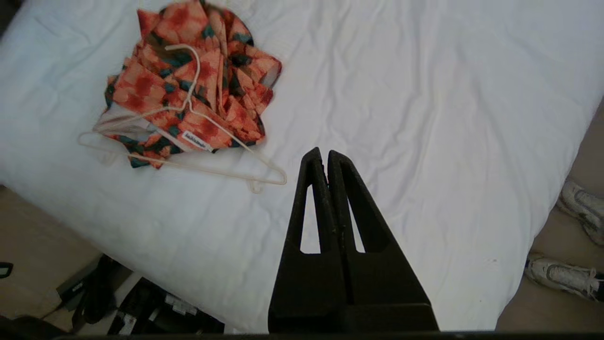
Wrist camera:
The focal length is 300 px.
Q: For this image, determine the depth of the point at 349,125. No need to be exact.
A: 61 centimeters from the camera.
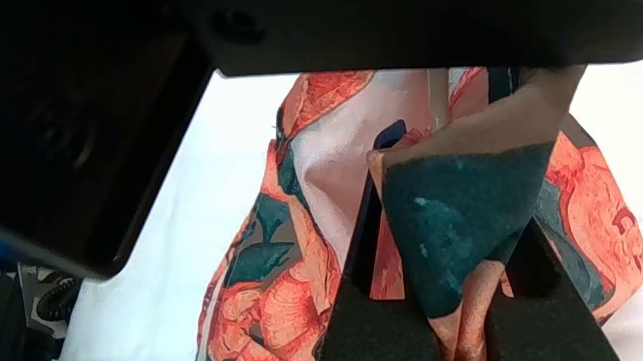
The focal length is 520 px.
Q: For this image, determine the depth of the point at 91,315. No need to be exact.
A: 46 centimeters from the camera.
